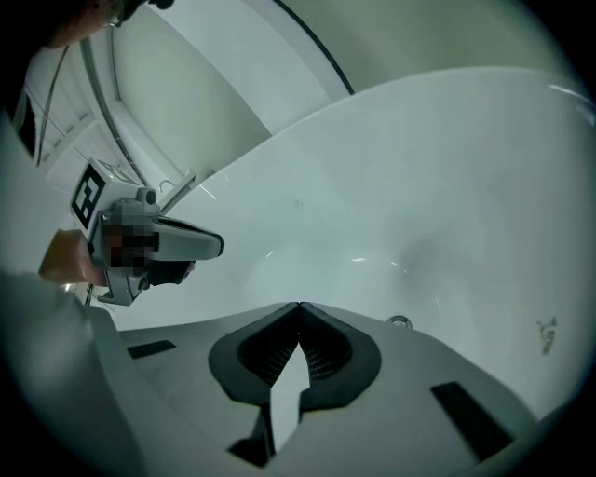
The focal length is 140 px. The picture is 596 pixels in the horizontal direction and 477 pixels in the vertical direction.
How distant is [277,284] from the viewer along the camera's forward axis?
0.586 m

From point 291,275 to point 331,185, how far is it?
388mm

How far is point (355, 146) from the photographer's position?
22.6 centimetres

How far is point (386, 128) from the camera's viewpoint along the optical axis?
17.8 centimetres

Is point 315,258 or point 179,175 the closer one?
point 315,258

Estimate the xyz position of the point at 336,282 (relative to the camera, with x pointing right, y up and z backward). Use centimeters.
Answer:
(13.5, -16.5, -46.0)

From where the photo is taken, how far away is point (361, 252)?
1.404ft

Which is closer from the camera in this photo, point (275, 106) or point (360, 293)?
point (275, 106)

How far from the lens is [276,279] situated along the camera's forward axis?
595 millimetres

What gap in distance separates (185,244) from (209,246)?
24mm

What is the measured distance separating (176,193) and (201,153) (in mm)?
342

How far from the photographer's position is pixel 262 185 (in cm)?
40.5

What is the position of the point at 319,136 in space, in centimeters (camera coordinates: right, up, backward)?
(4.5, 19.6, -24.5)

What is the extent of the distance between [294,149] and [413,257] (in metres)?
0.403

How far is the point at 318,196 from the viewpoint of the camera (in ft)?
1.174

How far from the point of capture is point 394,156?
206 mm

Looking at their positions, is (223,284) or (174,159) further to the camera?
(174,159)
